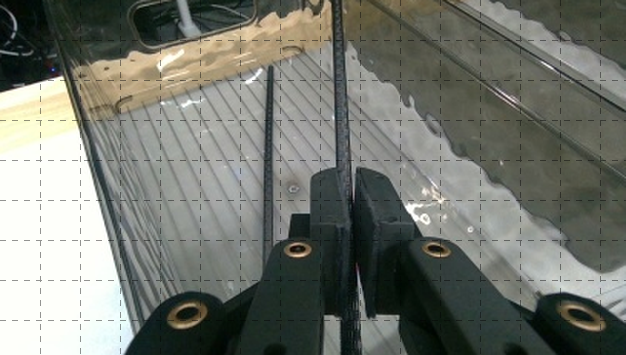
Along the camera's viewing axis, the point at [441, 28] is 0.191 meters out.
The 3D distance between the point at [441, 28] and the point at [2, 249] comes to 0.266 meters.
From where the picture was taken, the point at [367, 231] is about 0.082 meters away.
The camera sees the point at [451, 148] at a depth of 0.175 meters.
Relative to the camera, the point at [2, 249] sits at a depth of 0.173 meters.
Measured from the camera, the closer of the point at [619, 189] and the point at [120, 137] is the point at [619, 189].
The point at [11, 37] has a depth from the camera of 1.038 meters.
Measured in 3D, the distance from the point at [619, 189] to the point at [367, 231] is 0.098 meters.
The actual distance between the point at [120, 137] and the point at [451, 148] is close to 0.189 meters.
